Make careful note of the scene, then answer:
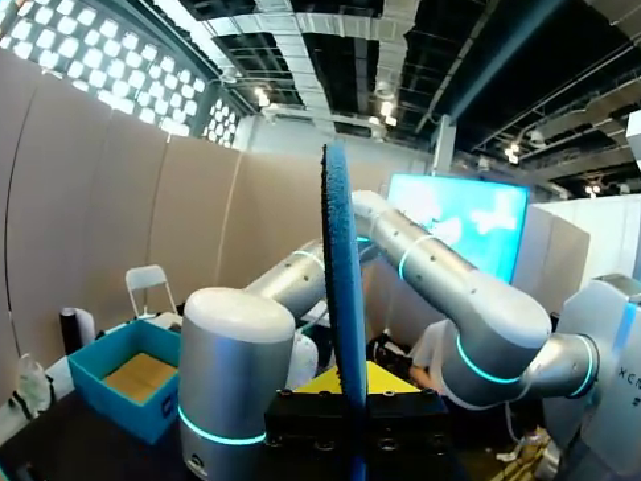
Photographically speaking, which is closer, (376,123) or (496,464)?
(496,464)

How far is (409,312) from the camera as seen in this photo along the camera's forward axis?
2.070 m

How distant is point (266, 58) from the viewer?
514.7cm

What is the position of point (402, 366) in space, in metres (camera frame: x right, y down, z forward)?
(0.488, 0.776, 1.537)

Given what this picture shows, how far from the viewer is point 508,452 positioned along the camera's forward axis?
1.249 meters

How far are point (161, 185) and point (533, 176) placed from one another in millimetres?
7523

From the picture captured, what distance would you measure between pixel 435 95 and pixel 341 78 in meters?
2.118

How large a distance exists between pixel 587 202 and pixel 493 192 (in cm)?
217.0

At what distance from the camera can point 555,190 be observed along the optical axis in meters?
5.368

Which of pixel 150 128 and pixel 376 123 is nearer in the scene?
pixel 150 128

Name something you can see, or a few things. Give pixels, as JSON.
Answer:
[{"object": "insole", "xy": [344, 303]}]

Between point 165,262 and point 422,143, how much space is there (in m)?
6.758

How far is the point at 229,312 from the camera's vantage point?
0.630 feet

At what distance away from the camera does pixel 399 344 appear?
1924 millimetres

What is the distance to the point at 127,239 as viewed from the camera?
1.981 m

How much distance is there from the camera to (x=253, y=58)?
203.33 inches

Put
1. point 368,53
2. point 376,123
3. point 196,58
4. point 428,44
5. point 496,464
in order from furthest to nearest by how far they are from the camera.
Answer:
point 376,123
point 196,58
point 368,53
point 428,44
point 496,464

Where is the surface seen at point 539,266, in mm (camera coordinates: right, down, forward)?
(1862, 199, 1846)
